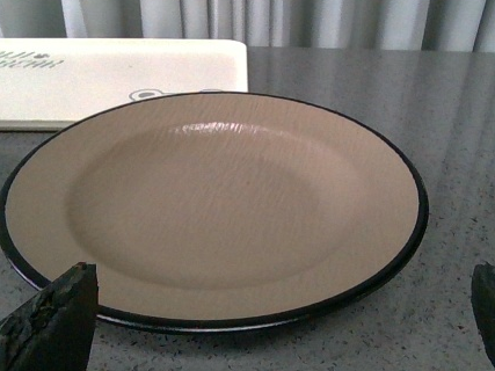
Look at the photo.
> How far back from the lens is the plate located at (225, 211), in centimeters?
About 27.8 centimeters.
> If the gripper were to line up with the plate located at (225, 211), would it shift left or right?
Left.
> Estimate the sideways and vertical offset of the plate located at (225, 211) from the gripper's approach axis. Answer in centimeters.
1.5 centimeters left / 8.9 centimeters down.
